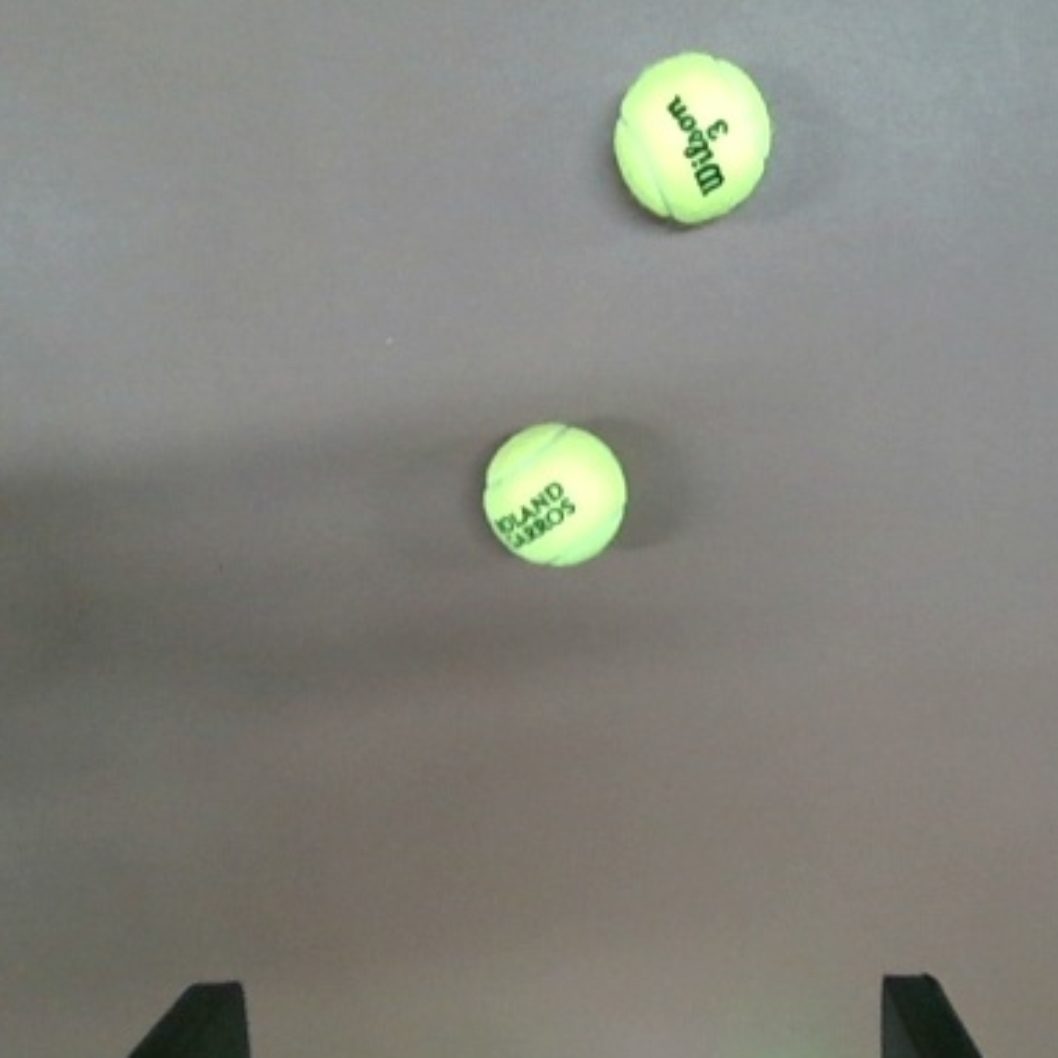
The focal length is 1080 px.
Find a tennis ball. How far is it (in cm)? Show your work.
Location: (695, 129)
Endpoints: (656, 64), (729, 210)
Span in the image = √((729 - 656)² + (210 - 64)²) = 163 px
Real span ≈ 6.7 cm
Depth = focal length · real span / span in the image = 1080 · 6.7 / 163 = 44.4 cm
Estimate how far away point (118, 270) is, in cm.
52.3
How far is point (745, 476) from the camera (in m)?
0.553
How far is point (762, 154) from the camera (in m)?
0.459
